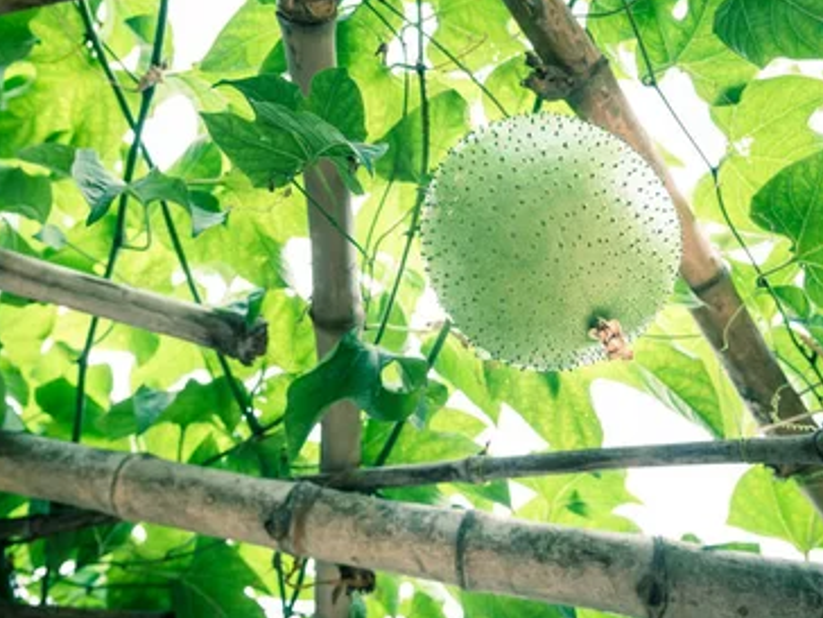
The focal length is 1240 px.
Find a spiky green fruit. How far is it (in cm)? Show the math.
Position in the image: (548, 238)
Edge pixels: (428, 193), (670, 286)
Size in the image = √((670 - 428)² + (286 - 193)²) = 259 px
Real size ≈ 11.3 cm
Depth = focal length × real size / size in the image = 1240 × 11.3 / 259 = 54.1 cm
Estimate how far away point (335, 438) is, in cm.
67.6
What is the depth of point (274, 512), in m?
0.640
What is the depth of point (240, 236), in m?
0.746
